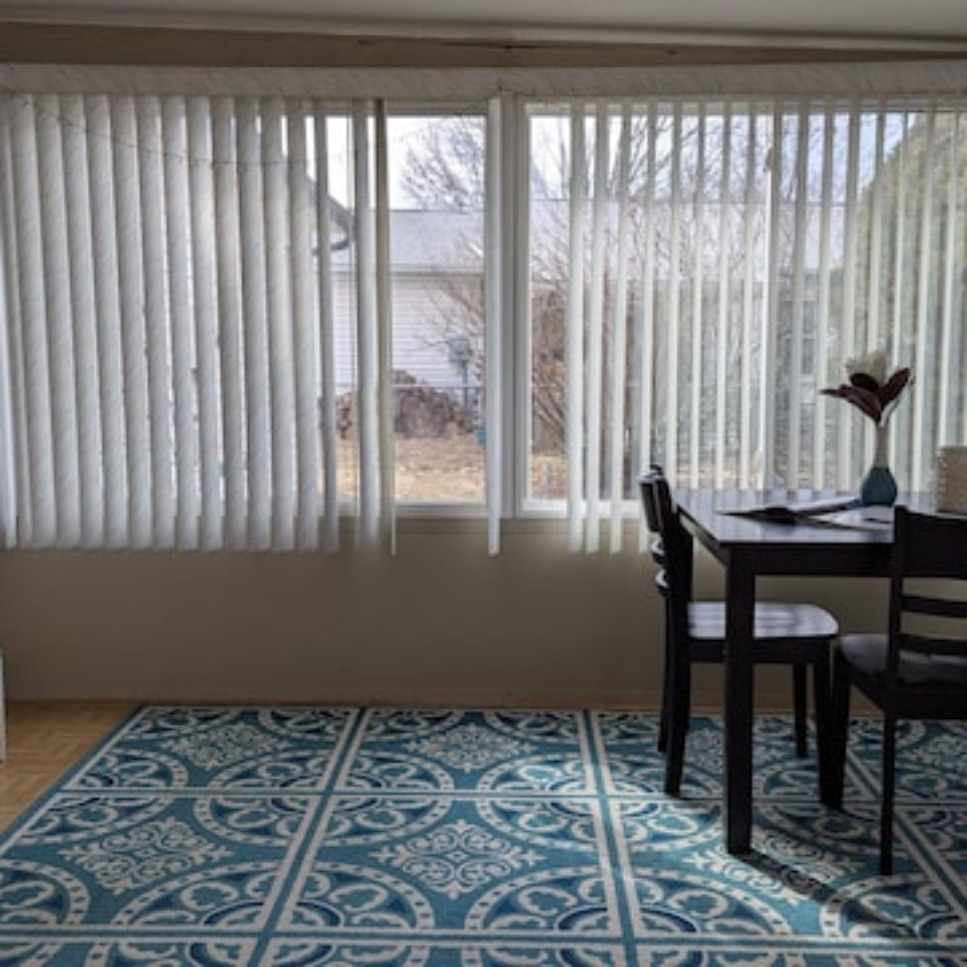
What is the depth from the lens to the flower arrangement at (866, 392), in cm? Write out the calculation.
Edge pixels: (845, 365), (900, 401)
Physical span across the line of sight ≈ 19.5 cm
Span in pixels = sqrt((900 - 845)^2 + (401 - 365)^2) = 66 px
Focal length ≈ 1070 px
Distance = focal length * physical span / span in pixels = 1070 * 19.5 / 66 = 316.1 cm
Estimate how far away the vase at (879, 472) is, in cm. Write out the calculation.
Edge pixels: (878, 425), (878, 507)
Physical span across the line of sight ≈ 24.4 cm
Span in pixels = 507 - 425 = 82 px
Distance = focal length * physical span / span in pixels = 1070 * 24.4 / 82 = 318.4 cm
